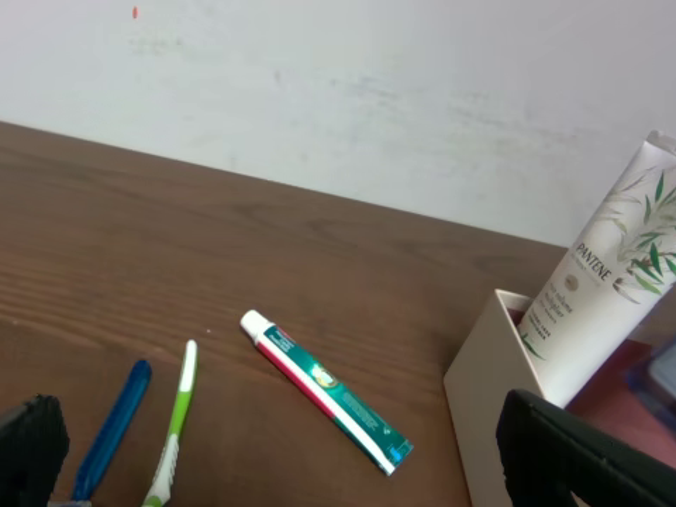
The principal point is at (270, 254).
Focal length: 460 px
Input: Taking the point where the gripper's fingers meet when closed as the origin, give the x, y, z location of the toothpaste tube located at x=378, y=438 in cm along the camera axes, x right, y down, z forward.
Output: 6.8, 8.2, 19.1
